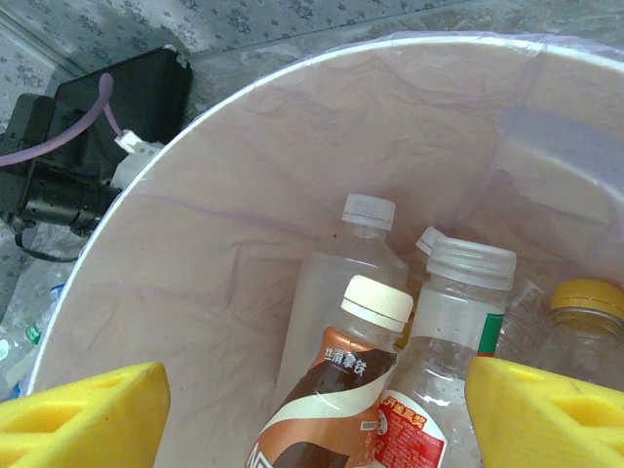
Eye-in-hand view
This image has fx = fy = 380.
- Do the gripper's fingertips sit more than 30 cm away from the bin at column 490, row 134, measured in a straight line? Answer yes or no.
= No.
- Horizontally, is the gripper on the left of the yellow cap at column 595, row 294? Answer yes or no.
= Yes.
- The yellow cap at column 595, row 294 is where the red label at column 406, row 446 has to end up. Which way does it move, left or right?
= right
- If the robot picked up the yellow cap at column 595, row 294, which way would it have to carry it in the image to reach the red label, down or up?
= down
